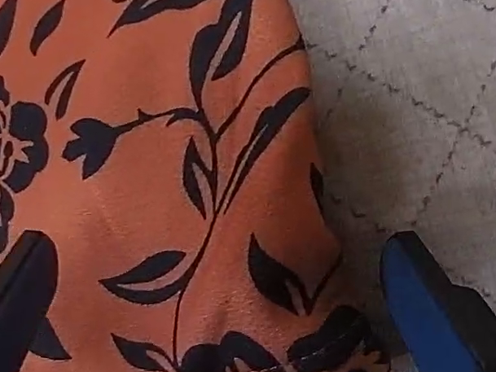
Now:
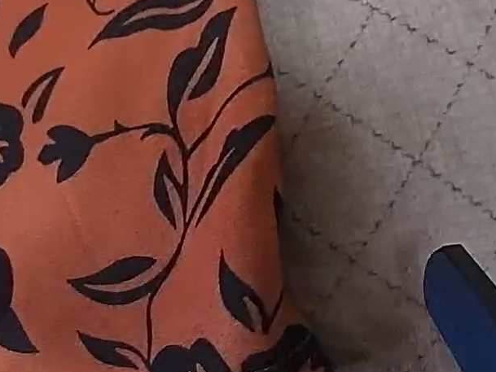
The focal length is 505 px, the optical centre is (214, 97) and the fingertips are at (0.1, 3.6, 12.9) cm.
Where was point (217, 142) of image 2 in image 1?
[247, 122]
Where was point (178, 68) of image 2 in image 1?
[199, 48]
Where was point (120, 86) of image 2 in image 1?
[142, 73]
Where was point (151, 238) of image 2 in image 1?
[181, 230]
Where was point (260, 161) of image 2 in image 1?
[294, 138]
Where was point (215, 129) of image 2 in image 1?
[244, 108]
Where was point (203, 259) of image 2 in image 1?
[235, 248]
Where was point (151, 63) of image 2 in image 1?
[171, 45]
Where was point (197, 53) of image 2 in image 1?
[218, 29]
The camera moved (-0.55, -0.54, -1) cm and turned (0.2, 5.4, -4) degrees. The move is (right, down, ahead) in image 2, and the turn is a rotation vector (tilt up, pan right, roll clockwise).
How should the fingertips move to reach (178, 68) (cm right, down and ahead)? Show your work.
In image 1: (199, 48)
Lens distortion: small
Corrected for the turn = (199, 48) rotated by (-0.2, -5.4, 4) degrees = (155, 47)
Disparity in x = 155 - 178 = -23 px
Pixels from centre = 155 - 214 = -59 px
Depth = (focal length * move right - pixels from centre * move ahead) / disparity = (505 * (-0.55) - (-59) * (-1)) / (-23) = (-277.75 - 59) / (-23) = -336.75 / (-23) = 14.6 cm
Right of the camera = (x - centre x) * depth / focal length = (178 - 214) * 14.6 / 505 = -1.0 cm
Down from the camera = (y - centre y) * depth / focal length = (68 - 97) * 14.6 / 505 = -0.8 cm
From the fingertips = (right, down, depth) - fingertips = (-1.0, -0.8, 14.6) - (0.1, 3.6, 12.9) = (-1.1, -4.4, 1.7) cm
Between the fingers? no
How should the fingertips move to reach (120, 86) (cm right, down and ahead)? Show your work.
In image 1: (142, 73)
Lens distortion: small
Corrected for the turn = (142, 73) rotated by (-0.2, -5.4, 4) degrees = (95, 68)
Disparity in x = 95 - 120 = -25 px
Pixels from centre = 95 - 214 = -119 px
Depth = (focal length * move right - pixels from centre * move ahead) / disparity = (505 * (-0.55) - (-119) * (-1)) / (-25) = (-277.75 - 119) / (-25) = -396.75 / (-25) = 15.9 cm
Right of the camera = (x - centre x) * depth / focal length = (120 - 214) * 15.9 / 505 = -3.0 cm
Down from the camera = (y - centre y) * depth / focal length = (86 - 97) * 15.9 / 505 = -0.3 cm
From the fingertips = (right, down, depth) - fingertips = (-3.0, -0.3, 15.9) - (0.1, 3.6, 12.9) = (-3.1, -3.9, 3.0) cm
Between the fingers? no
